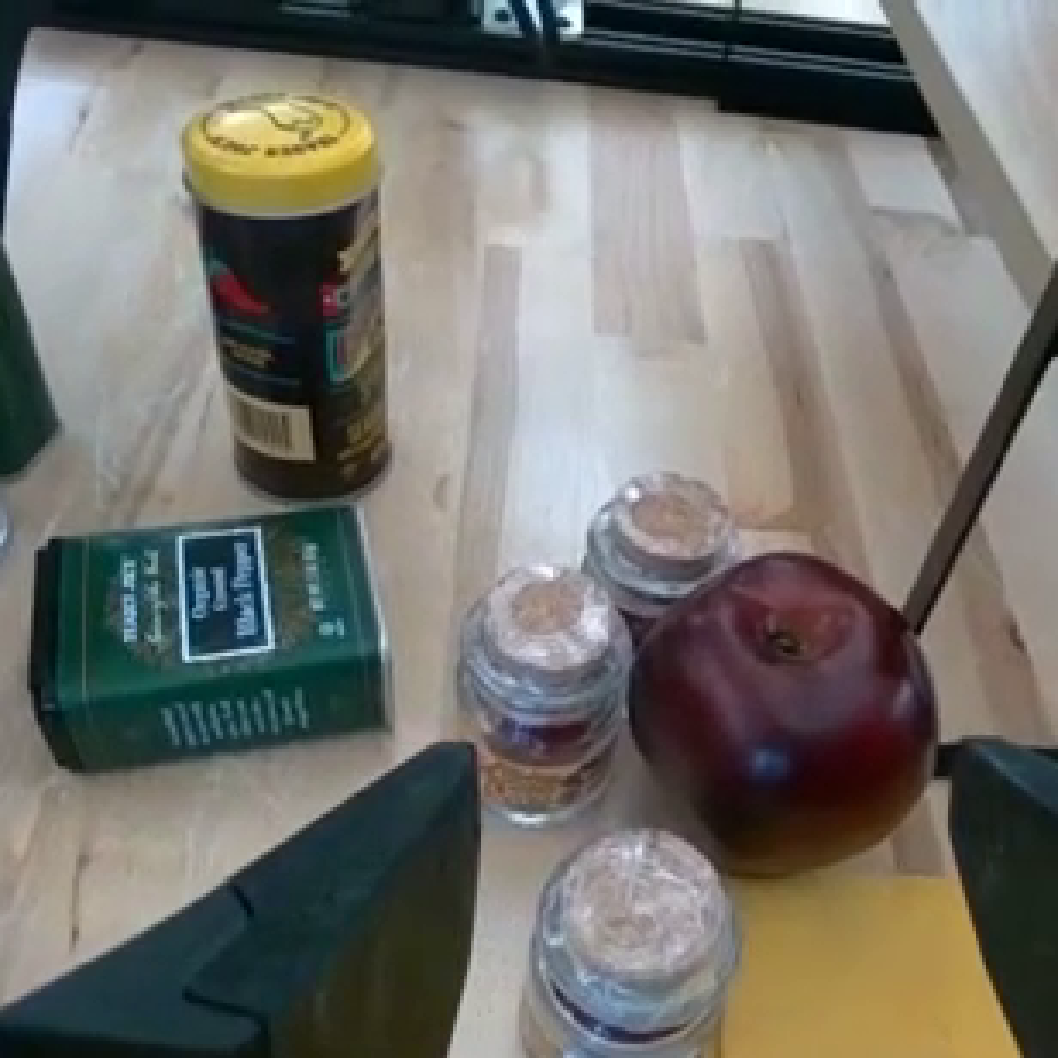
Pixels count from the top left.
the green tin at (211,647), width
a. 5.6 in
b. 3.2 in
b
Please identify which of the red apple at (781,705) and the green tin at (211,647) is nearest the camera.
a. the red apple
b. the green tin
a
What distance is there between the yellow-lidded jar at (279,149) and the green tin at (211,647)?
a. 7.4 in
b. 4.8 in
b
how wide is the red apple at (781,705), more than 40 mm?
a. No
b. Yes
b
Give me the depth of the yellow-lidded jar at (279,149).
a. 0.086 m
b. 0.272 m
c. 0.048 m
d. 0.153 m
b
